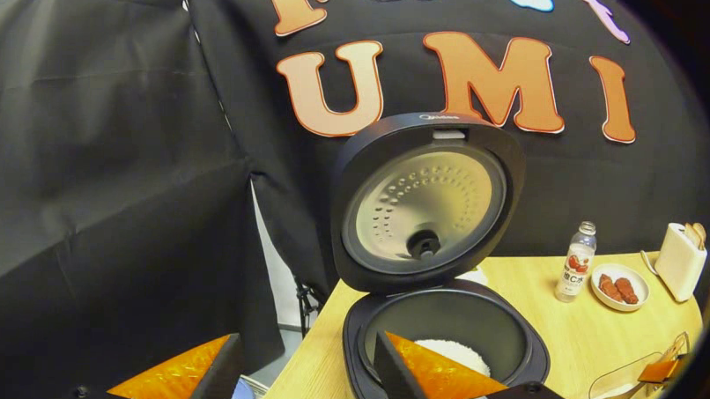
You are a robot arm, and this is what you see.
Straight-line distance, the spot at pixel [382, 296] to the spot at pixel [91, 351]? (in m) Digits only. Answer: 0.596
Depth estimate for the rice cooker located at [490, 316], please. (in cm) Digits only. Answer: 32.3
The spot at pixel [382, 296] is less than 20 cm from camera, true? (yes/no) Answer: No.
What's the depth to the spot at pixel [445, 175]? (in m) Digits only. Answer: 0.284
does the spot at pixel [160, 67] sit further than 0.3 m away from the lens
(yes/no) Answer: Yes.
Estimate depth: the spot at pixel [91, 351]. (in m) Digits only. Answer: 0.291
